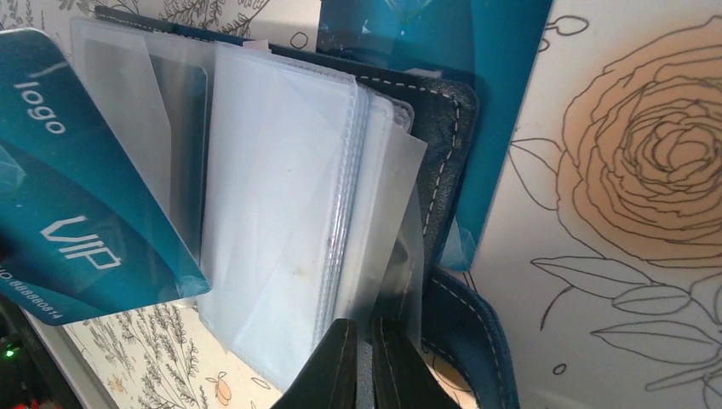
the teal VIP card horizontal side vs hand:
left
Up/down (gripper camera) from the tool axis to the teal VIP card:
up
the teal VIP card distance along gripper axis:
0.4 inches
